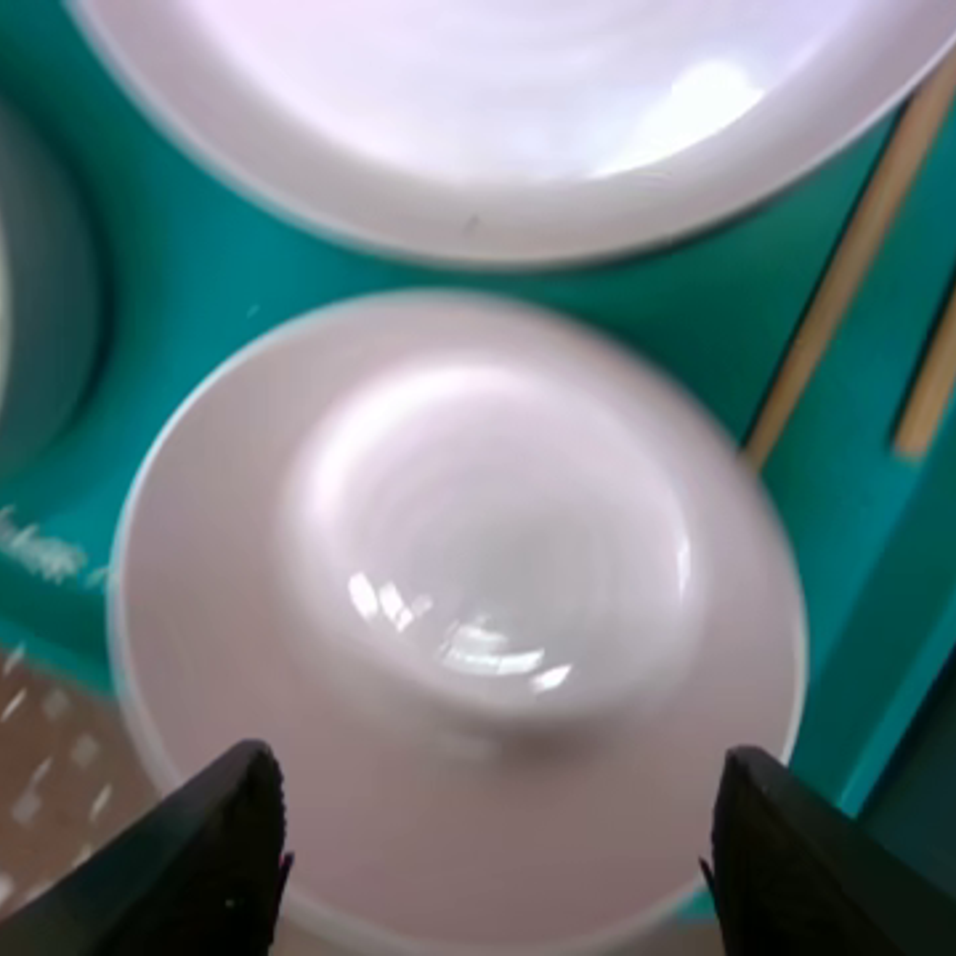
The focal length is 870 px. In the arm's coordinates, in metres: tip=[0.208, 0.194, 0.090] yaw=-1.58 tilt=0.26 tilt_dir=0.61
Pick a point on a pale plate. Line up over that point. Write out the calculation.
Pale plate: pixel (487, 840)
Where the gripper would land: (562, 550)
Error right in the picture ≈ -0.012 m
Error up in the picture ≈ -0.052 m
Picture right, in the arm's axes = (cos(yaw), sin(yaw)) = (cos(-1.58), sin(-1.58)) = (-0.009, -1.000)
Picture up, in the arm's axes = (-sin(yaw), cos(yaw)) = (1.000, -0.009)
Move = error right × picture right + error up × picture up = -0.012 × (-0.009, -1.000) + (-0.052) × (1.000, -0.009) = (-0.052, 0.012) m
Target = tip + move = (0.208, 0.194) + (-0.052, 0.012) = (0.156, 0.206) m
Distance to move = √((-0.052)² + 0.012²) = 0.053 m
Lined up already (within 0.02 m)? 0.053 ≥ 0.02, so no
